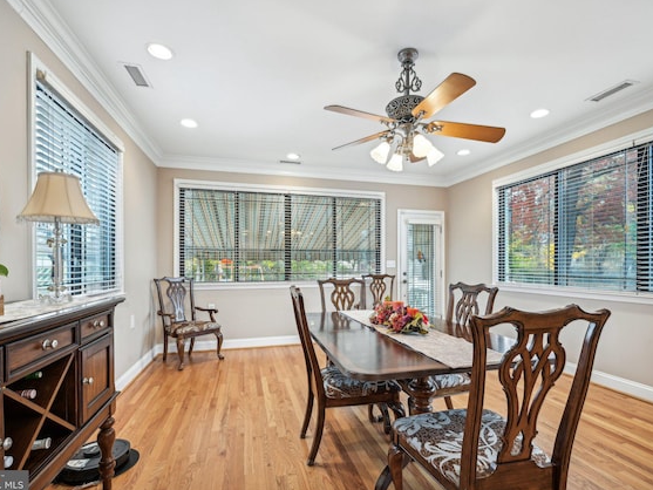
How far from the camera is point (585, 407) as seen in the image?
8.94ft

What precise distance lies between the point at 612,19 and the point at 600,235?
6.76ft

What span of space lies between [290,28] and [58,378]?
7.12 feet

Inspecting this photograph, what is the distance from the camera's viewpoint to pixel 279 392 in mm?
3065

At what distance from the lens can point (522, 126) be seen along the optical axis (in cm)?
350

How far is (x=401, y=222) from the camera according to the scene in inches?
209

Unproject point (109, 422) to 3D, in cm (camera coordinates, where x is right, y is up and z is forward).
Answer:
(-114, -94, 171)

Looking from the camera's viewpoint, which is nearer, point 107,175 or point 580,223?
point 107,175

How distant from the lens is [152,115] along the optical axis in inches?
127

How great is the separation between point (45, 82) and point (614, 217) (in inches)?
183

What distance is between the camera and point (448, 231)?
5489 millimetres

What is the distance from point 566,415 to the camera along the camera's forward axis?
1.21m

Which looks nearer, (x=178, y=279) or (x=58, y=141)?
(x=58, y=141)

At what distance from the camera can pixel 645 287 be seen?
2.92 meters

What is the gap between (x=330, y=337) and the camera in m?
2.15

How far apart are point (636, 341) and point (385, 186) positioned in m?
3.46

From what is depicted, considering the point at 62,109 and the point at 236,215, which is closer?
the point at 62,109

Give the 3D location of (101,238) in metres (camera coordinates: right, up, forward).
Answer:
(-1.97, 0.06, 2.83)

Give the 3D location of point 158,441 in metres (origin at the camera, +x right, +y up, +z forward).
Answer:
(-1.15, -1.34, 2.21)

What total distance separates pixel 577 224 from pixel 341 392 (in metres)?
3.18

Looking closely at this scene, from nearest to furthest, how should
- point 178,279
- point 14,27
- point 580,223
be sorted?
1. point 14,27
2. point 580,223
3. point 178,279

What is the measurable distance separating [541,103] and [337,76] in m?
1.95

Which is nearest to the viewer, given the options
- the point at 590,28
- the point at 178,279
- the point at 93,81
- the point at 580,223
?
the point at 590,28
